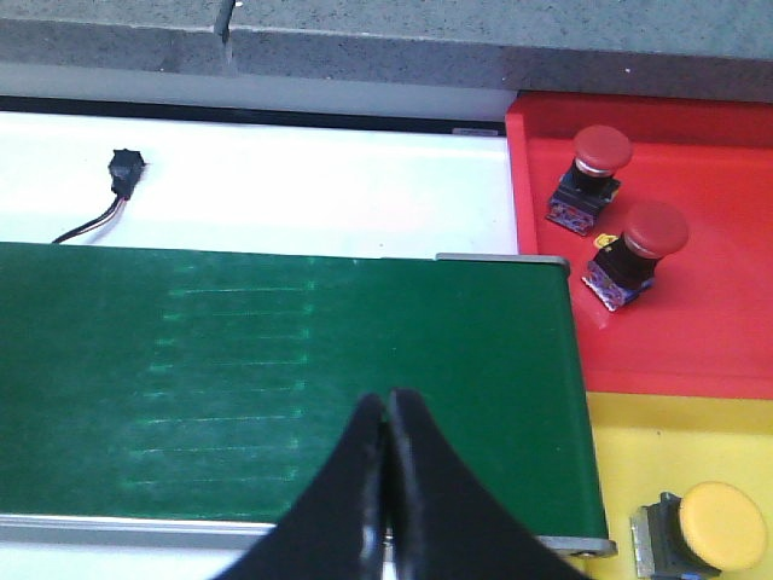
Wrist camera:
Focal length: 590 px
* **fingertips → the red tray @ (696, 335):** 13.7 inches
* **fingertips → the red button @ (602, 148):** 12.7 inches
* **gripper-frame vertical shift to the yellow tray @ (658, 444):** down: 5.9 inches
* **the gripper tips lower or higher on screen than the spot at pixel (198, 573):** higher
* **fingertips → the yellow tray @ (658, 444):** 11.9 inches
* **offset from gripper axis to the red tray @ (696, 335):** right: 8.0 inches; down: 4.2 inches
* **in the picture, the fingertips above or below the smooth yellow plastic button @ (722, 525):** above
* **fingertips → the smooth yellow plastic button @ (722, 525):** 8.8 inches
